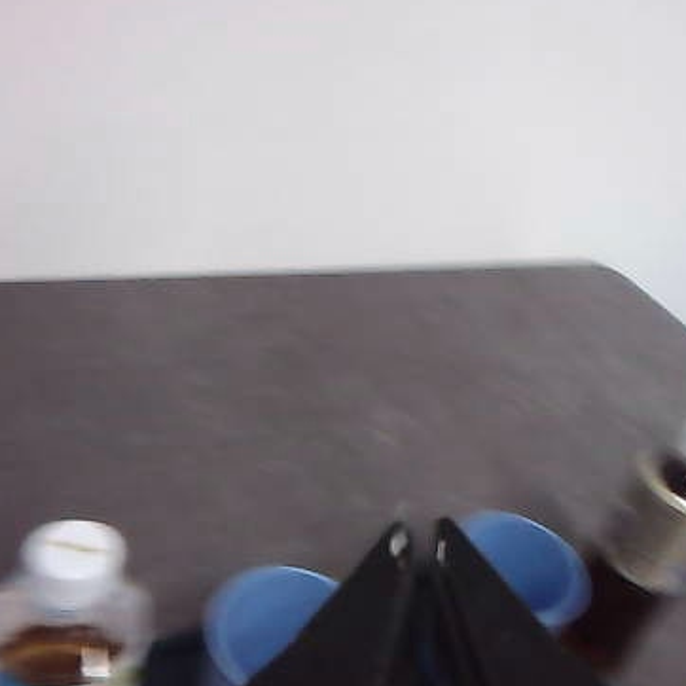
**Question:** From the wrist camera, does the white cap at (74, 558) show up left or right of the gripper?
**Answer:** left

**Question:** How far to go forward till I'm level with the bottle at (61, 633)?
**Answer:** about 0.163 m

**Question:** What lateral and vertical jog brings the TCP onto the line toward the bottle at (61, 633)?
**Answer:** left 0.138 m, down 0.148 m

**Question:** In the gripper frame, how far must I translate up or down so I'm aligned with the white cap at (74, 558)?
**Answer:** down 0.118 m

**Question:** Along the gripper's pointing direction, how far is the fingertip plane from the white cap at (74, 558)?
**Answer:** about 0.168 m

